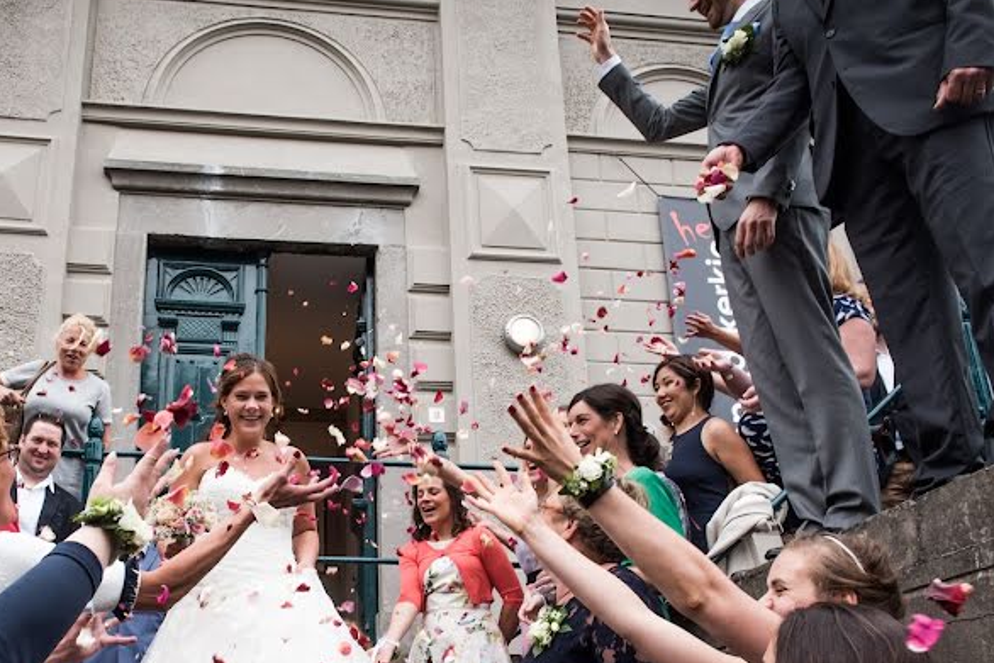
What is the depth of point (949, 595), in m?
2.064
